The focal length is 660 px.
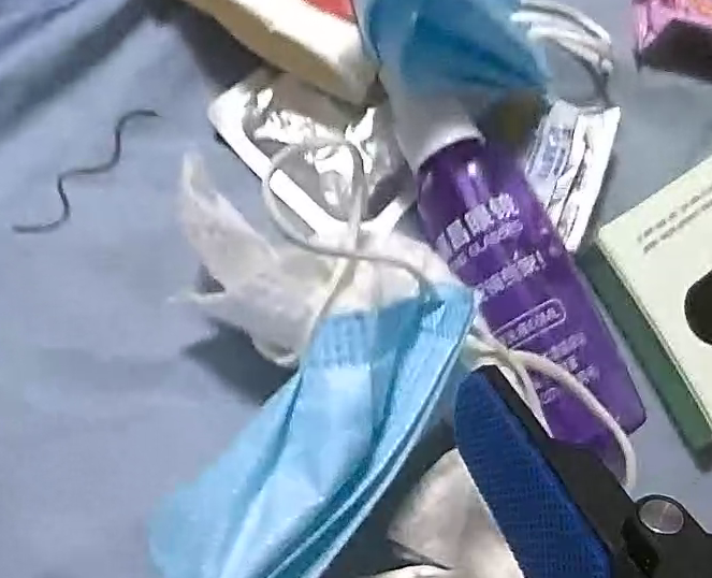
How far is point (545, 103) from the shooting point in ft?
0.69

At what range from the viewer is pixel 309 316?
157 mm

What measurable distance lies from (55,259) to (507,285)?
0.431ft

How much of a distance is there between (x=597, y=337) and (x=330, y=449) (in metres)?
0.08

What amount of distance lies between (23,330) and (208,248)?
0.06 m

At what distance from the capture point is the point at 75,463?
0.16 metres

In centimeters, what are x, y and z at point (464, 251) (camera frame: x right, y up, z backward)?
(2.9, 0.9, -17.3)

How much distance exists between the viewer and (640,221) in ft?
0.61

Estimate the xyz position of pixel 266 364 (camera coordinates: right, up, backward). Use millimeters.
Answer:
(-24, -21, -180)

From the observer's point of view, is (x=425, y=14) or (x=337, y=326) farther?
(x=425, y=14)

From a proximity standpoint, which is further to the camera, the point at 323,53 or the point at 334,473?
the point at 323,53

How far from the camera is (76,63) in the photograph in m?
0.21

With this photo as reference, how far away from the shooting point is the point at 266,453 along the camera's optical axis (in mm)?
124

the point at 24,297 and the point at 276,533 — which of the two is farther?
the point at 24,297

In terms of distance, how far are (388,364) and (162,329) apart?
0.259 ft

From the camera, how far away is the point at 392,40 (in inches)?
6.45

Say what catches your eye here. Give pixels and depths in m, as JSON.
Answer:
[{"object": "purple spray bottle", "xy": [520, 285], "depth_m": 0.165}, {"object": "blue cartoon bedspread", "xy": [4, 261], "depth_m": 0.183}, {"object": "crumpled blue face mask", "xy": [305, 478], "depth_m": 0.121}]

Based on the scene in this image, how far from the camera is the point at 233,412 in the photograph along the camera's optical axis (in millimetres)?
173
